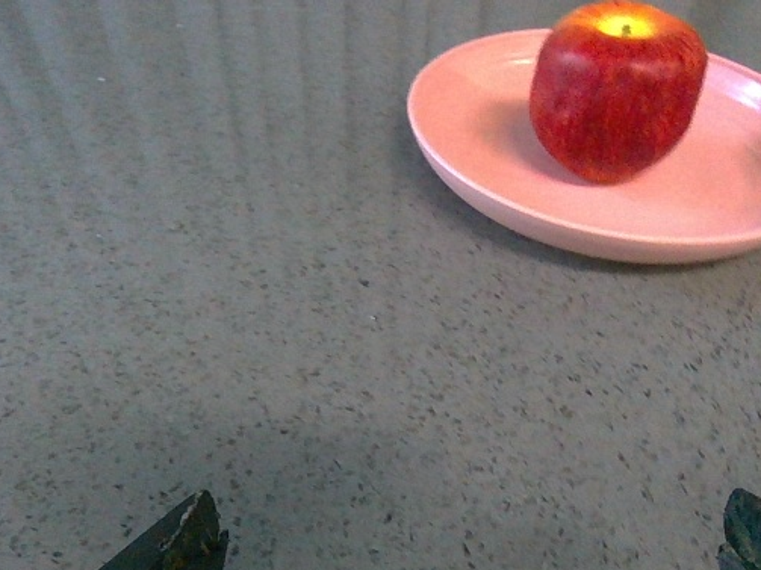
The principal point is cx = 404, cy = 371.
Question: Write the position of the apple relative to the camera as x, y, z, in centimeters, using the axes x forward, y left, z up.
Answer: (23.6, -8.3, 11.1)

